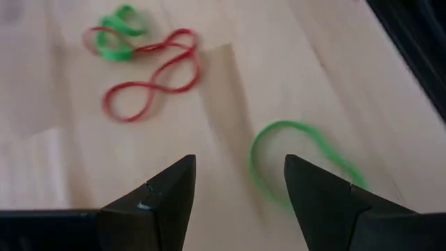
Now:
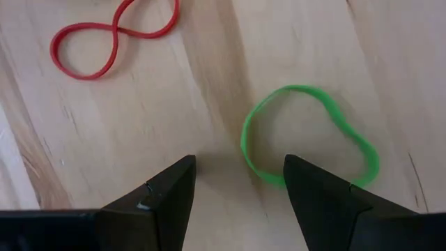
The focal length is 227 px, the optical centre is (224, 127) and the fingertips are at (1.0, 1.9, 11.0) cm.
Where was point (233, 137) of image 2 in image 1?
[237, 164]
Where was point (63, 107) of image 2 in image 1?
[105, 142]
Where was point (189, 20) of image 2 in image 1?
[206, 80]
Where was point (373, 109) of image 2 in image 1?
[355, 142]
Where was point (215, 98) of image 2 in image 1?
[224, 134]
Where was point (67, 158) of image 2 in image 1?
[101, 180]
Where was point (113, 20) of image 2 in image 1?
[151, 80]
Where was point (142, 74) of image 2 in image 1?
[168, 119]
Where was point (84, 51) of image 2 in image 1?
[127, 101]
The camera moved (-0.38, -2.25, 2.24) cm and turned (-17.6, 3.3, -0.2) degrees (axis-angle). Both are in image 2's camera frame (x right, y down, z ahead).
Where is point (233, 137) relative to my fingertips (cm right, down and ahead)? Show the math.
In image 1: (237, 164)
Lens distortion: small
Corrected for the turn = (237, 164) rotated by (17.6, -3.3, 0.2) degrees = (224, 94)
Disparity in y = 94 − 137 = -43 px
Pixels from centre = 94 − 127 = -33 px
Depth = (focal length × move down − pixels from centre × move ahead) ÷ disparity = (227 × (-2.25) − (-33) × 2.24) ÷ (-43) = (-510.75 − (-73.92)) ÷ (-43) = -436.83 ÷ (-43) = 10.2 cm
Right of the camera = (x − centre x) × depth ÷ focal length = (233 − 224) × 10.2 ÷ 227 = 0.4 cm
Down from the camera = (y − centre y) × depth ÷ focal length = (137 − 127) × 10.2 ÷ 227 = 0.4 cm
Offset = (right, down, depth) − fingertips = (0.4, 0.4, 10.2) − (1.0, 1.9, 11.0) = (-0.6, -1.5, -0.8) cm
Would the fingertips close on that exact spot? maybe
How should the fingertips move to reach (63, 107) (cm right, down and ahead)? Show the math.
In image 1: (105, 142)
Lens distortion: small
Corrected for the turn = (105, 142) rotated by (17.6, -3.3, 0.2) degrees = (84, 70)
Disparity in y = 70 − 107 = -37 px
Pixels from centre = 70 − 127 = -57 px
Depth = (focal length × move down − pixels from centre × move ahead) ÷ disparity = (227 × (-2.25) − (-57) × 2.24) ÷ (-37) = (-510.75 − (-127.68)) ÷ (-37) = -383.07 ÷ (-37) = 10.4 cm
Right of the camera = (x − centre x) × depth ÷ focal length = (63 − 224) × 10.4 ÷ 227 = -7.4 cm
Down from the camera = (y − centre y) × depth ÷ focal length = (107 − 127) × 10.4 ÷ 227 = -0.9 cm
Offset = (right, down, depth) − fingertips = (-7.4, -0.9, 10.4) − (1.0, 1.9, 11.0) = (-8.4, -2.8, -0.6) cm
Would the fingertips close on that exact spot? no
